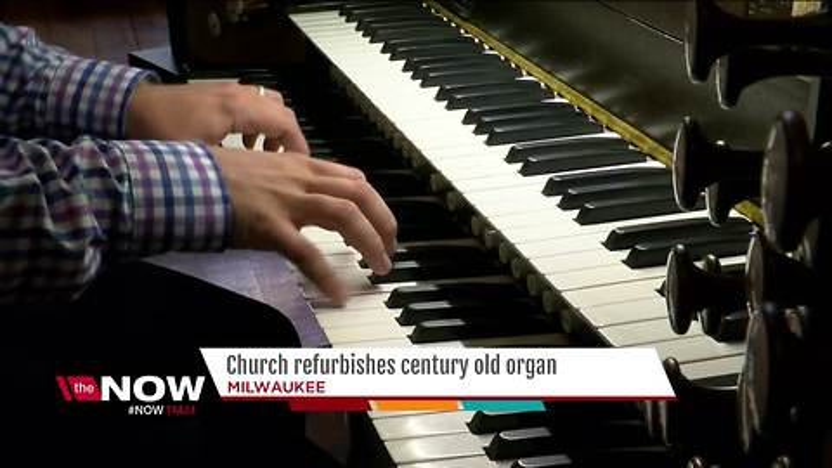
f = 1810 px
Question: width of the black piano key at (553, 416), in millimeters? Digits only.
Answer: 11

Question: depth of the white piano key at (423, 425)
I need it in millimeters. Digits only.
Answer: 887

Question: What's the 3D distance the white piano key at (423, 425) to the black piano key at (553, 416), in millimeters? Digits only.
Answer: 64

